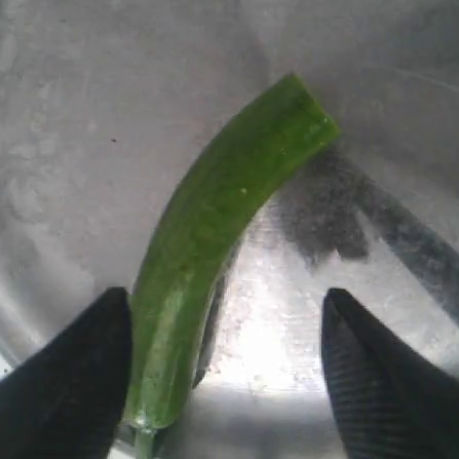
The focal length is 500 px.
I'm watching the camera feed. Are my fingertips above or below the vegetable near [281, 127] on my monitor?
below
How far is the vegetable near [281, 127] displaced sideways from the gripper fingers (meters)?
0.016 right
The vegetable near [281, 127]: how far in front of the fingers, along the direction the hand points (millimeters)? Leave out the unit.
41
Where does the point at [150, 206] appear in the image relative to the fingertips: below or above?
above
